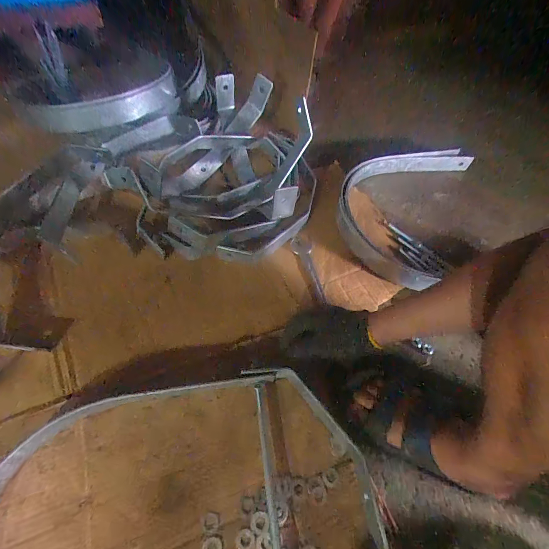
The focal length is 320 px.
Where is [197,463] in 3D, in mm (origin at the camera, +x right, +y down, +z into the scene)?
(-110, 270, 462)

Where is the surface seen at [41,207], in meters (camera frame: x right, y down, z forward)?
(-0.476, -0.137, 0.660)

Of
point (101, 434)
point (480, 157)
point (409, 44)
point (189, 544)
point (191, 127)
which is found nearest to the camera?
point (189, 544)

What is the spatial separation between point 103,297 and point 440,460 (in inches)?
23.94

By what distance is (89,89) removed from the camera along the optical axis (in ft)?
3.17

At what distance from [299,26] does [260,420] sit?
23.08 inches

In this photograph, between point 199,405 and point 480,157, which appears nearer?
point 199,405

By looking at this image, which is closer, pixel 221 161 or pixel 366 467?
pixel 366 467

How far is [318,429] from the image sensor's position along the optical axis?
0.49 meters

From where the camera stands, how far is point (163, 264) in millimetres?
620

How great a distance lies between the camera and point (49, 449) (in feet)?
1.51

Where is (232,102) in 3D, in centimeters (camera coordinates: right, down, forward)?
(-9.7, -39.9, 74.6)

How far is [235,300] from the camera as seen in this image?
0.61 m

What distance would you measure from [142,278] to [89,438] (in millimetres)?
277

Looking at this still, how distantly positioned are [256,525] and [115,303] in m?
0.43

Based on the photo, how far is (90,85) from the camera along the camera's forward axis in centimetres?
95.2

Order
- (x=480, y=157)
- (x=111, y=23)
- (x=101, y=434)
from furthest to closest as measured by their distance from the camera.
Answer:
(x=480, y=157)
(x=111, y=23)
(x=101, y=434)

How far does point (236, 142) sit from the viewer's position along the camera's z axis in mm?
744

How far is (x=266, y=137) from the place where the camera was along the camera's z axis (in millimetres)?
756

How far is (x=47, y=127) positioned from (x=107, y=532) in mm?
733

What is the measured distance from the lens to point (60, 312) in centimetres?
58.0

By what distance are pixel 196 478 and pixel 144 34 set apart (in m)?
0.94

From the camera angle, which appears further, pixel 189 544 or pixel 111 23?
pixel 111 23
